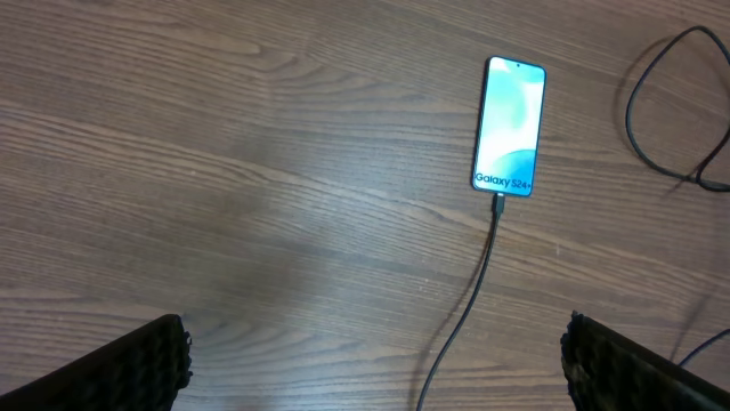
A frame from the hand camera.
Okay, and how long is the phone? Roughly is fine.
157 mm
how far between the phone @ (510, 127) and the charger @ (485, 268)
Roughly is fine.
167 mm
